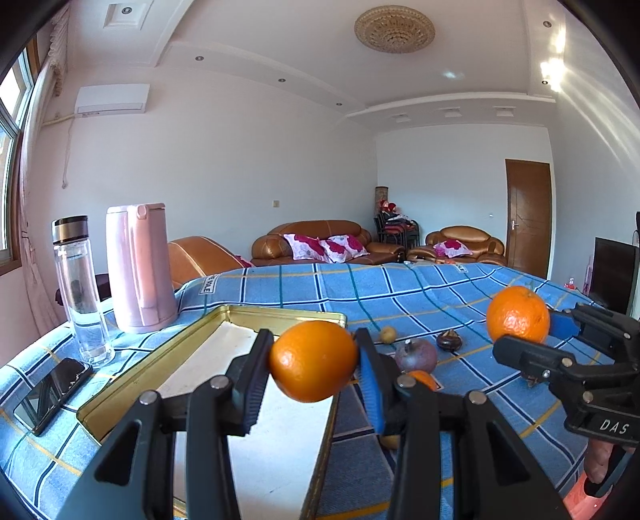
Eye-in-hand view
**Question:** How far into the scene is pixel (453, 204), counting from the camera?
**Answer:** approx. 367.6 cm

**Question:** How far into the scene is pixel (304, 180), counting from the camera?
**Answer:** approx. 328.5 cm

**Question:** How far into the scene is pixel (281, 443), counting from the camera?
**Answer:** approx. 16.6 cm

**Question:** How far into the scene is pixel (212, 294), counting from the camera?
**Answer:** approx. 46.6 cm

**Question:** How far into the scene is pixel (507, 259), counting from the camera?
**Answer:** approx. 321.7 cm

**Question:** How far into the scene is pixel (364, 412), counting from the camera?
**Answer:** approx. 20.7 cm

